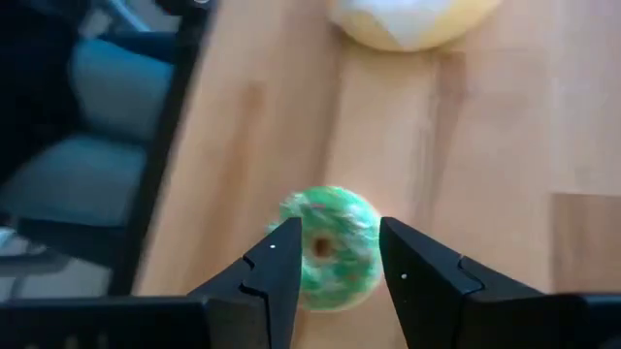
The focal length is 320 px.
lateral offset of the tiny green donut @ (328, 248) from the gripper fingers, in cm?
Left: 0.5 centimeters.
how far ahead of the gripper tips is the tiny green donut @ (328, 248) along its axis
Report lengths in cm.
0.8 centimeters.
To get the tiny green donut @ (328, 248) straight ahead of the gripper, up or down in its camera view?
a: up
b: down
b
